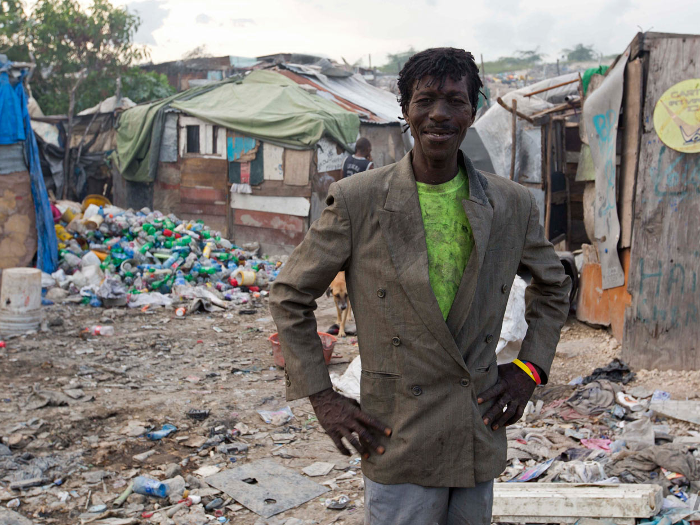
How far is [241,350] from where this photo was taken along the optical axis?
6.90 meters

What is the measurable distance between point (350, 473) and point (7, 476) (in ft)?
6.55

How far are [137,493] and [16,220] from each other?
6.55 m

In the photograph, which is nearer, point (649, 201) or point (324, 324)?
point (649, 201)

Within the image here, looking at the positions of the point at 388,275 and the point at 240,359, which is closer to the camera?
the point at 388,275

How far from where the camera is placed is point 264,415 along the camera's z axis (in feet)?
16.2

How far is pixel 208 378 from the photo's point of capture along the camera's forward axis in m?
5.95

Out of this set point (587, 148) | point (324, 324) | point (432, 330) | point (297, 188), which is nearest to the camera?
point (432, 330)

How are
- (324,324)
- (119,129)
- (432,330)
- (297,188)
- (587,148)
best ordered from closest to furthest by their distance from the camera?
(432,330)
(587,148)
(324,324)
(297,188)
(119,129)

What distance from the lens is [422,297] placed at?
167cm

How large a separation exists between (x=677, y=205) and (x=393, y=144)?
921 cm

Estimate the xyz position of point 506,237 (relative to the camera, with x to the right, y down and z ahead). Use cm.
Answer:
(42, -7, 182)

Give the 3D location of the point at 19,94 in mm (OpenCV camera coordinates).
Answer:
(-4338, -2206, 8821)

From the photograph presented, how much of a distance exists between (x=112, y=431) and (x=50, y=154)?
1085cm

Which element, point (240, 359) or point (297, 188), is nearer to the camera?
point (240, 359)

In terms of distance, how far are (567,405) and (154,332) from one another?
462 centimetres

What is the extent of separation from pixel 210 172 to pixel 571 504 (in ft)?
37.1

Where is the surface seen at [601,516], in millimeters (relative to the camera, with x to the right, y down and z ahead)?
(1229, 1244, 3273)

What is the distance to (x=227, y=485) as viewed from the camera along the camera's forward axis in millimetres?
3830

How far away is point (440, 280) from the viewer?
1.74m

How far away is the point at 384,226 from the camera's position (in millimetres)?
1711

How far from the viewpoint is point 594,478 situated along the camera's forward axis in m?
3.64

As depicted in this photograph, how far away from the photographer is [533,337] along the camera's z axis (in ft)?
6.33
